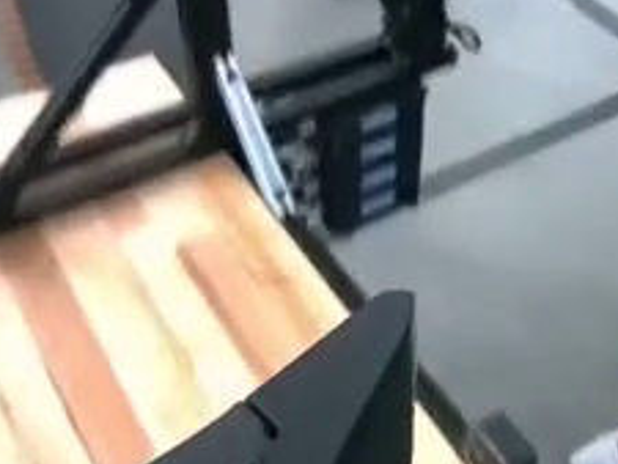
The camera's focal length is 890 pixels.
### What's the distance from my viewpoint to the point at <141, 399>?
Roughly 0.73 m.

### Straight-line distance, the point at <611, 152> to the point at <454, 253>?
roughly 0.56 m

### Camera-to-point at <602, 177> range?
The depth is 2.19 m.

